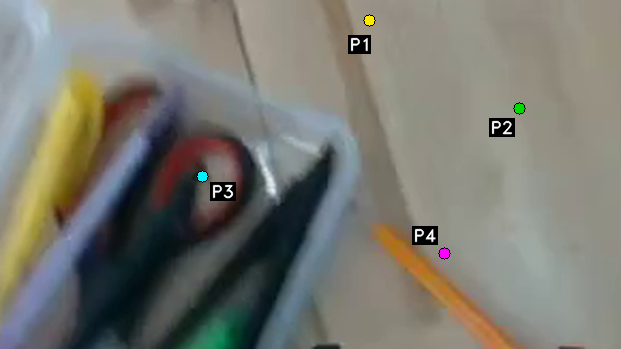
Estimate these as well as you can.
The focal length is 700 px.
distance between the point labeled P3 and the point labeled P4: 10 cm
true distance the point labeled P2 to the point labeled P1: 7 cm
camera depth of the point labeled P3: 28 cm
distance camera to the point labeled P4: 26 cm
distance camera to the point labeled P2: 26 cm
